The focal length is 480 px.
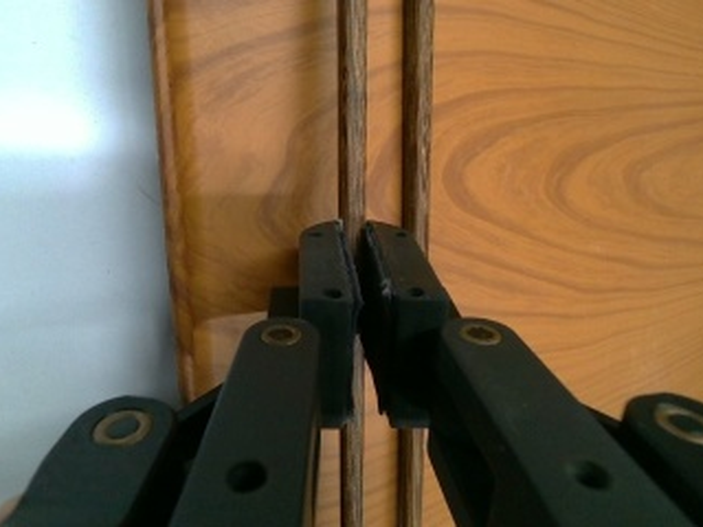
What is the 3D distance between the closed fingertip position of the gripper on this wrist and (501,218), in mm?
60

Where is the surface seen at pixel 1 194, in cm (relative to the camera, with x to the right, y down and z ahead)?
(-6.3, -1.2, 8.1)

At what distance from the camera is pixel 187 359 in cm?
9.4

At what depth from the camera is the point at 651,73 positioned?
0.191 meters

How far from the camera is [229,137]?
0.327ft

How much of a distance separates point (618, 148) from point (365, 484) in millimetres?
151

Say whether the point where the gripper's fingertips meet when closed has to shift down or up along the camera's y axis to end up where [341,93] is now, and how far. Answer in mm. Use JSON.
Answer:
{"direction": "up", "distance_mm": 39}

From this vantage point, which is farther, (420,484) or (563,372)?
(563,372)

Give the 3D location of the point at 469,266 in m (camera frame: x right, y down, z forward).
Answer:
(0.034, 0.001, 0.143)

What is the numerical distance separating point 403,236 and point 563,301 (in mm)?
98

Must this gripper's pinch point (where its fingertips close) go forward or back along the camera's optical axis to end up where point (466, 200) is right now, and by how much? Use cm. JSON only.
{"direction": "forward", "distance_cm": 2.9}

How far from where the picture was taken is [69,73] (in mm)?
85

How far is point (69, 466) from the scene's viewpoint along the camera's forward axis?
51 mm

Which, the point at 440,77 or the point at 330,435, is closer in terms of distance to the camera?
the point at 330,435

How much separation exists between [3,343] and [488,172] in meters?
0.128

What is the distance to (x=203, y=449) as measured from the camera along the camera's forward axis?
5.2cm

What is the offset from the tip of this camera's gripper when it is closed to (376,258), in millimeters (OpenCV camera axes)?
(2, -3, -22)

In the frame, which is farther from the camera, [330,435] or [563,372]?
[563,372]

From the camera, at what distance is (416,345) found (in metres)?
0.079

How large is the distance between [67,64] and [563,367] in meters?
0.173

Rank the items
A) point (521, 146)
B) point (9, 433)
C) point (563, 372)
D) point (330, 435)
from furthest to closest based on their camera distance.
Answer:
point (563, 372) → point (521, 146) → point (330, 435) → point (9, 433)

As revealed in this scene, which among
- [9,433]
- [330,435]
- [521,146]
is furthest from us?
[521,146]

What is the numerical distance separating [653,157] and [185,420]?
20.5cm

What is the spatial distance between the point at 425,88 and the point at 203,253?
71 mm

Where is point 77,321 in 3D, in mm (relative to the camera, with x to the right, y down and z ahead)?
(-53, 11, 89)

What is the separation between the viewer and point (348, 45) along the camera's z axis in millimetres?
98

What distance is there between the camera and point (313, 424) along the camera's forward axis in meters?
0.057
